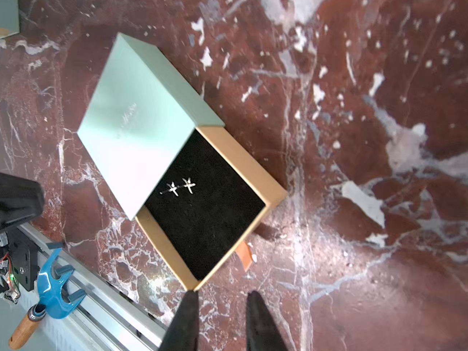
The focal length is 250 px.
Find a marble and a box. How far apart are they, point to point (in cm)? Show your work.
Marble: at (385, 74), depth ≈ 12.5 cm
Box: at (182, 177), depth ≈ 17.3 cm
Offset across the image ≈ 12.3 cm
Depth offset = 17.3 − 12.5 = 4.8 cm
Straight-line distance = √(offset across the image² + depth offset²) = √(12.3² + 4.8²) = 13.2 cm
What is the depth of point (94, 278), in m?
0.286
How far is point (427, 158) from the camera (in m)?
0.119
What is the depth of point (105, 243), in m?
0.265
